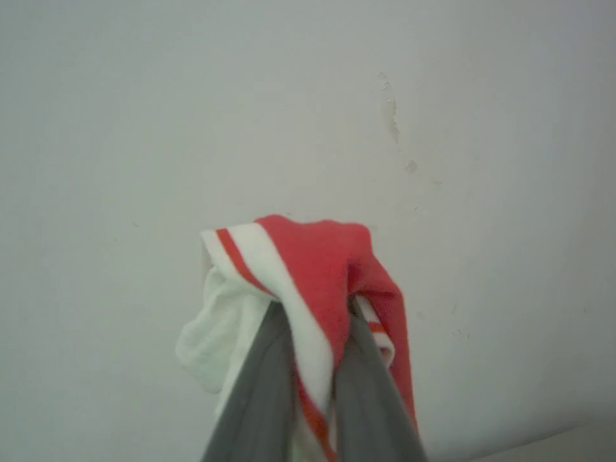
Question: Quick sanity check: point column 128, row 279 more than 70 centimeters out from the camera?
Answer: Nope

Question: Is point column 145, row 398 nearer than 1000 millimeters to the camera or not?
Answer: Yep

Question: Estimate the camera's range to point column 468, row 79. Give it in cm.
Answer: The depth is 38.6 centimeters.

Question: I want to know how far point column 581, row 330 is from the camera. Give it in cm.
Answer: 52.3 centimeters, roughly.

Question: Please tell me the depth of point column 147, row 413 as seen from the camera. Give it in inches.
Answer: Looks like 20.0 inches.

